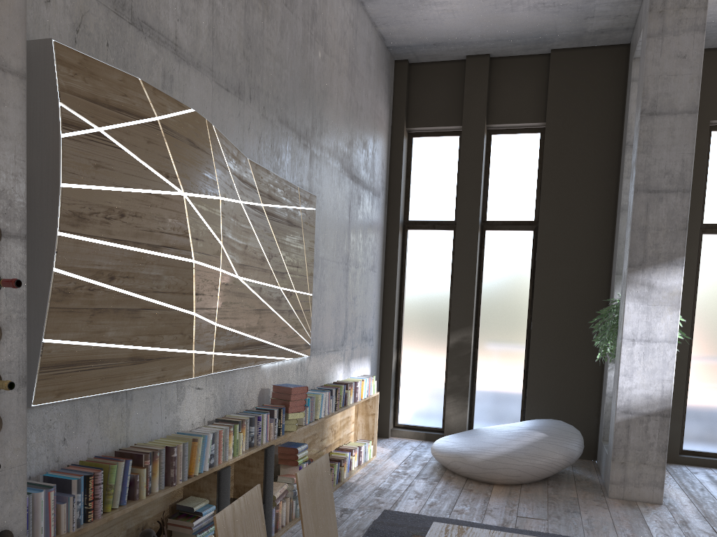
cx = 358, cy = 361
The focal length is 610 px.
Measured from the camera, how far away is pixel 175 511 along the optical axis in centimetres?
388

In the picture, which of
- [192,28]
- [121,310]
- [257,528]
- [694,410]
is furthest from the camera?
[694,410]

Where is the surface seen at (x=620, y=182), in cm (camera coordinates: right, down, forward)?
(313, -213, 734)

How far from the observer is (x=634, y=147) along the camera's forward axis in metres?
6.20

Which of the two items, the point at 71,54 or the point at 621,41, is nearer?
the point at 71,54

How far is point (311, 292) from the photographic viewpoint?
5.81 metres

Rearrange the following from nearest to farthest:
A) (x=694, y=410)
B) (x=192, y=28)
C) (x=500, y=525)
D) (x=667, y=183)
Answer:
(x=192, y=28) → (x=500, y=525) → (x=667, y=183) → (x=694, y=410)

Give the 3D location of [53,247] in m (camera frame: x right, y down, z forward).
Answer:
(-1.27, -0.47, 2.55)

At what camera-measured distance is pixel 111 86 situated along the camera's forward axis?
2.73 m

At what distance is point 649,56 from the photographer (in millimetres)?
5838

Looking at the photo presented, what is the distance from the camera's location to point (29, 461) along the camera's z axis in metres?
2.75

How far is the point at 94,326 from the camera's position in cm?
285

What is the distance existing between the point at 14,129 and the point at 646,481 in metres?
6.02

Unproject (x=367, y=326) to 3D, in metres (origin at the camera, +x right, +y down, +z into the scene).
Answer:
(0.12, -0.44, 7.86)

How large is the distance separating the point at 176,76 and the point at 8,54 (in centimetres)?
160

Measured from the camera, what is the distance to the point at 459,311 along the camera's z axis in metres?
8.20

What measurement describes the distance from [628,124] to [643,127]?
1.20m

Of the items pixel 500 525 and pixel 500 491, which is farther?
pixel 500 491

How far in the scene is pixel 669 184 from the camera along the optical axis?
19.2 feet

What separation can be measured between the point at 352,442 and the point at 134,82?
5290mm

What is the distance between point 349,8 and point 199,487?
519 cm

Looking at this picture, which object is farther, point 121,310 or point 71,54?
point 121,310

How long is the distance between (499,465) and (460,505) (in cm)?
79
